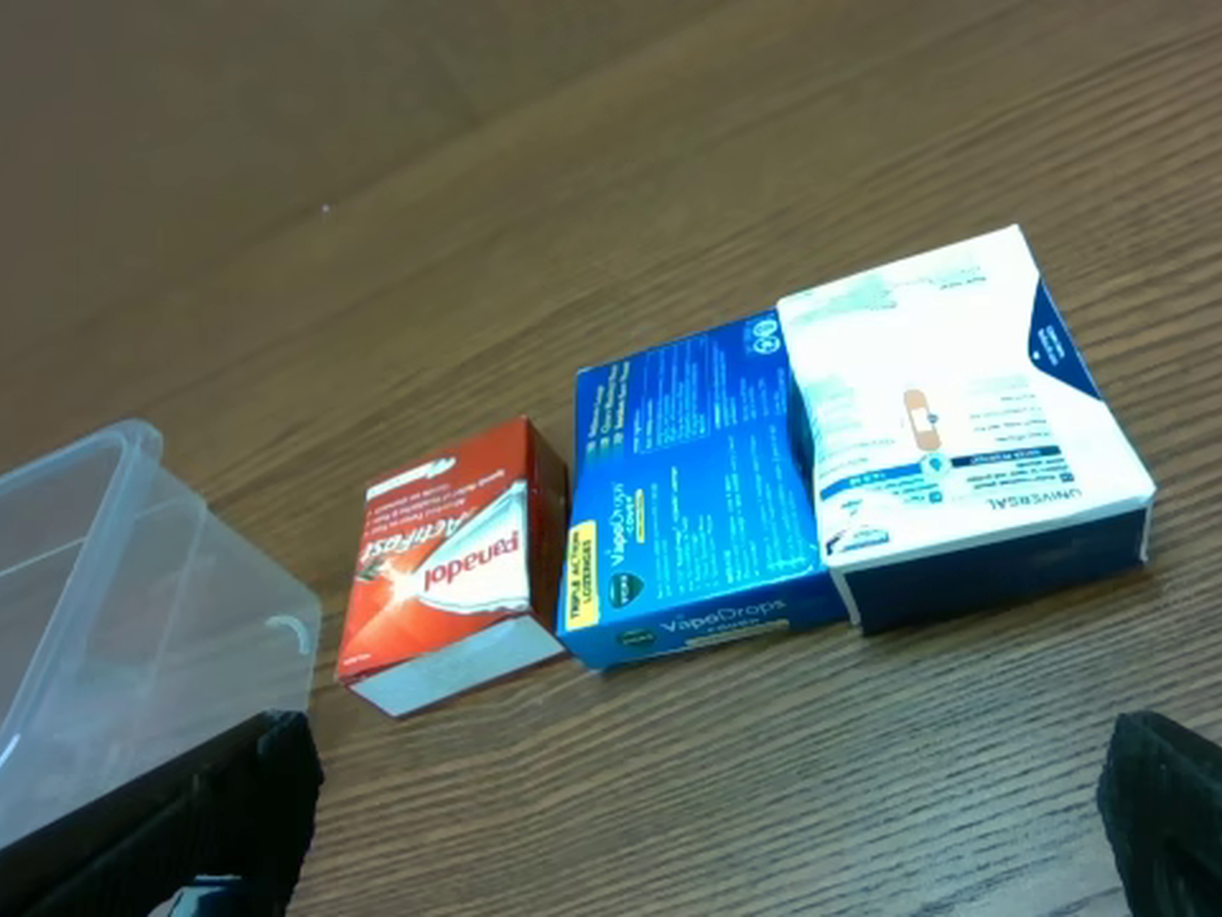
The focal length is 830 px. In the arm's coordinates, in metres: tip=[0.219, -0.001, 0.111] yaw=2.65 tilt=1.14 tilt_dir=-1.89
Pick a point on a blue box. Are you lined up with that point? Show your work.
Blue box: at (696, 571)
Going straight down, the gripper lands: below the picture
Error right in the picture ≈ -0.036 m
Error up in the picture ≈ 0.085 m
Picture right, in the arm's axes = (cos(yaw), sin(yaw)) = (cos(2.65), sin(2.65)) = (-0.882, 0.472)
Picture up, in the arm's axes = (-sin(yaw), cos(yaw)) = (-0.472, -0.882)
Move = error right * picture right + error up * picture up = -0.036 * (-0.882, 0.472) + 0.085 * (-0.472, -0.882) = (-0.008, -0.092) m
Target = tip + move = (0.219, -0.001) + (-0.008, -0.092) = (0.211, -0.093) m
Distance to move = sqrt((-0.008)^2 + (-0.092)^2) = 0.092 m
Lined up (within 0.02 m)? 0.092 >= 0.02, so no
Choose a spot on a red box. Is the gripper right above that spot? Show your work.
Red box: at (459, 564)
Going straight down, the gripper lands: below the picture
Error right in the picture ≈ -0.116 m
Error up in the picture ≈ 0.104 m
Picture right, in the arm's axes = (cos(yaw), sin(yaw)) = (cos(2.65), sin(2.65)) = (-0.882, 0.472)
Picture up, in the arm's axes = (-sin(yaw), cos(yaw)) = (-0.472, -0.882)
Move = error right * picture right + error up * picture up = -0.116 * (-0.882, 0.472) + 0.104 * (-0.472, -0.882) = (0.053, -0.146) m
Target = tip + move = (0.219, -0.001) + (0.053, -0.146) = (0.272, -0.147) m
Distance to move = sqrt(0.053^2 + (-0.146)^2) = 0.155 m
Lined up (within 0.02 m)? 0.155 >= 0.02, so no
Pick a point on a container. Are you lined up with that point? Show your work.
Container: at (103, 627)
Going straight down, the gripper lands: below the picture
Error right in the picture ≈ -0.179 m
Error up in the picture ≈ 0.064 m
Picture right, in the arm's axes = (cos(yaw), sin(yaw)) = (cos(2.65), sin(2.65)) = (-0.882, 0.472)
Picture up, in the arm's axes = (-sin(yaw), cos(yaw)) = (-0.472, -0.882)
Move = error right * picture right + error up * picture up = -0.179 * (-0.882, 0.472) + 0.064 * (-0.472, -0.882) = (0.128, -0.141) m
Target = tip + move = (0.219, -0.001) + (0.128, -0.141) = (0.347, -0.142) m
Distance to move = sqrt(0.128^2 + (-0.141)^2) = 0.190 m
Lined up (within 0.02 m)? 0.190 >= 0.02, so no
